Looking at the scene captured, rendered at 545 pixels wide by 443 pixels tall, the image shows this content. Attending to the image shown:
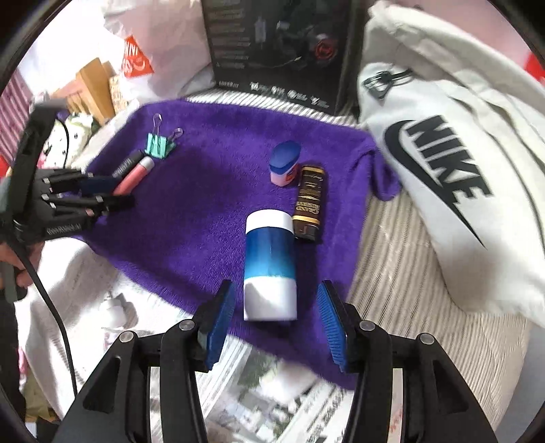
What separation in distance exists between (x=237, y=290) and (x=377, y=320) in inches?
4.66

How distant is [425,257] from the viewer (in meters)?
0.171

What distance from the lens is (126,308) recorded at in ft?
0.505

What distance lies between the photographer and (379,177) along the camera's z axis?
0.599 feet

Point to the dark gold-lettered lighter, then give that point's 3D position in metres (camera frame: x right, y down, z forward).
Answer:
[309,204], at (0.028, -0.024, 0.178)

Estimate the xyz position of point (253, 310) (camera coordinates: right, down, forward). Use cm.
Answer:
(-1.5, 4.9, 12.3)

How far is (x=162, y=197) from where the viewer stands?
19.7cm

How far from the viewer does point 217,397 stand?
0.125 metres

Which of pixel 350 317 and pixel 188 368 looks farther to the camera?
pixel 350 317

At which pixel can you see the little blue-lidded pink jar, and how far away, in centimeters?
(284, 163), 16.9 centimeters

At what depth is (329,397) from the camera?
0.401 ft

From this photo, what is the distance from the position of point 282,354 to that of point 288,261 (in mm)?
60

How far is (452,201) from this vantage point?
0.126 meters

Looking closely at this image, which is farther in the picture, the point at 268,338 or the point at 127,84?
the point at 127,84

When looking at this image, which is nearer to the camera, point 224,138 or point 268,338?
point 268,338

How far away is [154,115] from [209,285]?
26.4 cm

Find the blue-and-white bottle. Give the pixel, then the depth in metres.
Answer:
(269, 262), 0.132 metres

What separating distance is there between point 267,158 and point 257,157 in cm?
1.1

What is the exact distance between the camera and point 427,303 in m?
0.152

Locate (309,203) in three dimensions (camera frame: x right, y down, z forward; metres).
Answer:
(0.028, -0.025, 0.179)

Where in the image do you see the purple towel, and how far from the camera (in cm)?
(204, 211), 18.9 cm
